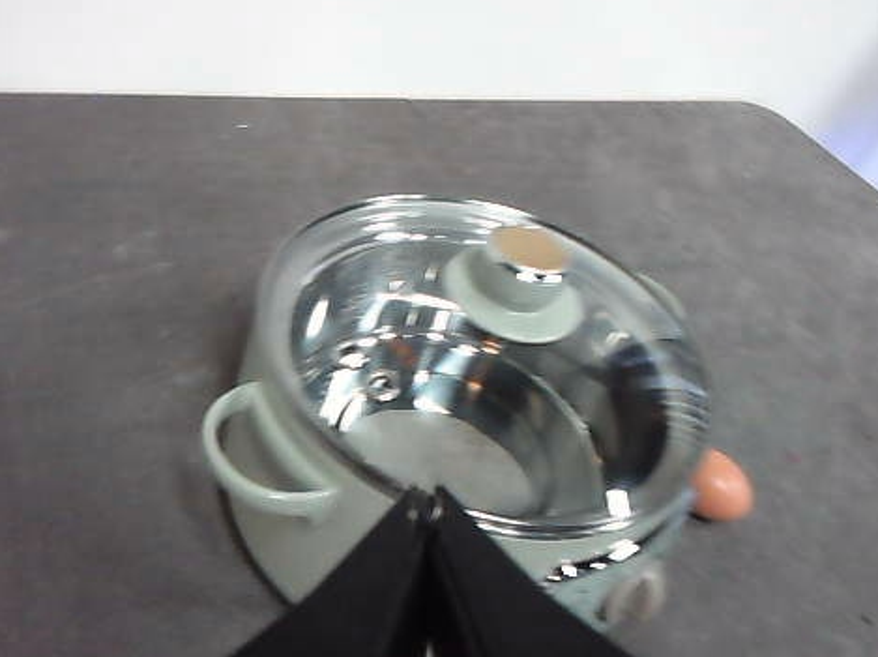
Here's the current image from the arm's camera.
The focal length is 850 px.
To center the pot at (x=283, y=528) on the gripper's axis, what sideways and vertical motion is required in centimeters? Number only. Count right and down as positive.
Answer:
(-6.5, +14.3)
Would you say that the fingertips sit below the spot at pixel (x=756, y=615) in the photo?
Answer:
no
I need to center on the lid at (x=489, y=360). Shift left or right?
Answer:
right
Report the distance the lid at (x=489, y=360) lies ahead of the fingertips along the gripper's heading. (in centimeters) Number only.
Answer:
37.7
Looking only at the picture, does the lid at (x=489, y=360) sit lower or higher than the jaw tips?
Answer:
higher
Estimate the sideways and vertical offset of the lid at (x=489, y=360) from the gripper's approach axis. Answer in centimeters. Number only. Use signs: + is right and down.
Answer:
(+4.0, +12.3)
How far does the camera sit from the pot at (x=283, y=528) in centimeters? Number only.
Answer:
38.8
